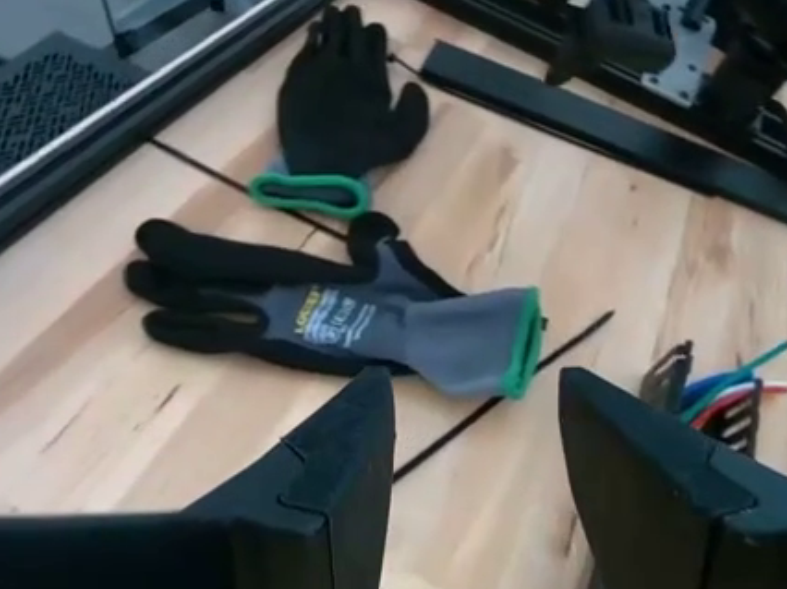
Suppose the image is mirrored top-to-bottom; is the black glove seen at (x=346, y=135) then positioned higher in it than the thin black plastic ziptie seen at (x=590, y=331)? no
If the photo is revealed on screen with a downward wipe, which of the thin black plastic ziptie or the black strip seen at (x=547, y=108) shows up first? the black strip
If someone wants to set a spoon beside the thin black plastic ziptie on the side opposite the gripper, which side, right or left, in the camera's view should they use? right
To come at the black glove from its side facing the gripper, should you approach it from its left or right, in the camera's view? right
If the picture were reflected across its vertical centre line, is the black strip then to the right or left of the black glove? left
